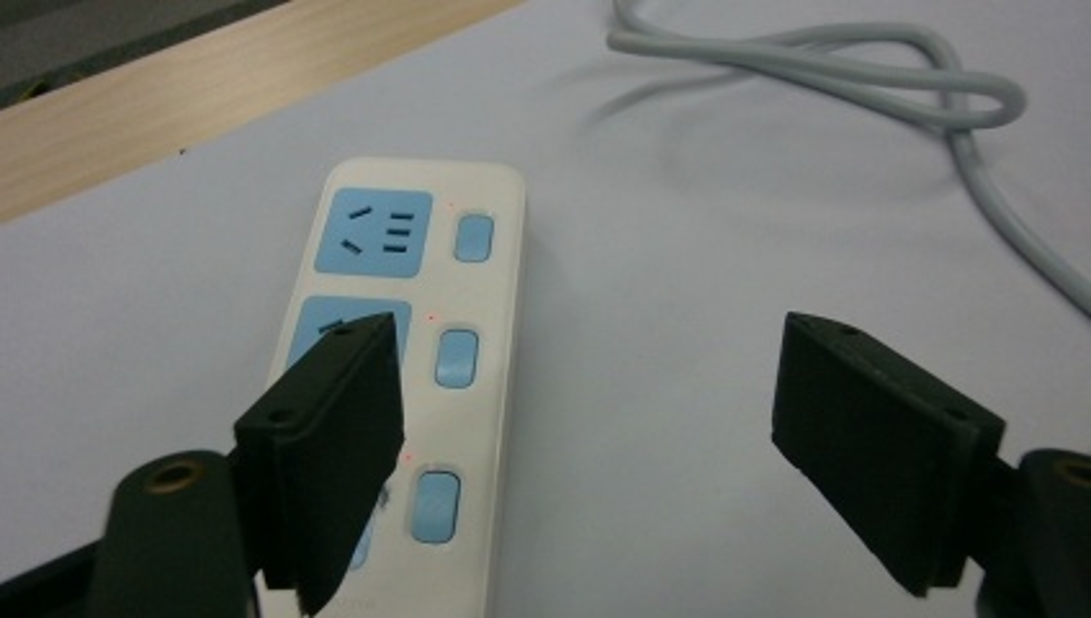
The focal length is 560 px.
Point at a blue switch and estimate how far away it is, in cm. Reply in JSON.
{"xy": [438, 482], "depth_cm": 15.2}
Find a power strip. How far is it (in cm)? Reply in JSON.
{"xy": [415, 248], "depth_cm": 18.4}
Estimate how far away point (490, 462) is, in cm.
15.5
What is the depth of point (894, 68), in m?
0.249
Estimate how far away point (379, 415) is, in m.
0.089
